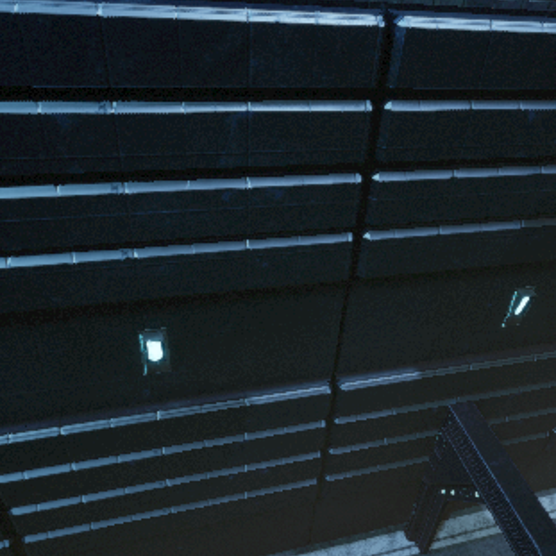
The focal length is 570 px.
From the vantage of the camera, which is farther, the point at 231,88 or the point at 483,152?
the point at 483,152

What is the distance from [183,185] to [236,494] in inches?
272

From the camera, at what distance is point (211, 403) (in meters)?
9.84

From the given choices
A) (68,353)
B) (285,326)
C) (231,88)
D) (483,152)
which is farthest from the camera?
(285,326)

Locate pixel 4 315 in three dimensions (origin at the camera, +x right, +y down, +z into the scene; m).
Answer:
(-3.67, 0.57, 8.11)

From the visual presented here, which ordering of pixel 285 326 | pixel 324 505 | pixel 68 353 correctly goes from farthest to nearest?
pixel 324 505 → pixel 285 326 → pixel 68 353

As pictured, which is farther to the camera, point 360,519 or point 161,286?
point 360,519

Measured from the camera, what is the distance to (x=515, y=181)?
8.58 meters

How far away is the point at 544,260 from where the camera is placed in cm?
969

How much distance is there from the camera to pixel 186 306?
8729 millimetres

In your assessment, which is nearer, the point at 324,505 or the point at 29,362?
the point at 29,362

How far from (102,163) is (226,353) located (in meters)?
3.66

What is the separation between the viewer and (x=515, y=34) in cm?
733

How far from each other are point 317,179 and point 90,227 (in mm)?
2957

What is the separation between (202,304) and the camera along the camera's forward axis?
345 inches

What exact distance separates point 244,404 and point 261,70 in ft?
18.0

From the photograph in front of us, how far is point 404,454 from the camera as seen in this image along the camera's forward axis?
39.5 ft

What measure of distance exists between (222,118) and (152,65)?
36.6 inches

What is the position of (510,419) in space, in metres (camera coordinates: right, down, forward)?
(5.32, 3.24, 12.33)

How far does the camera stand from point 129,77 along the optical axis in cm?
663

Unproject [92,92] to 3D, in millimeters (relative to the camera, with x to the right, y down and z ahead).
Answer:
(-1964, -1941, 6696)

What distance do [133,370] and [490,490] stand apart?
267 inches

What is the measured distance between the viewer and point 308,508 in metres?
12.7
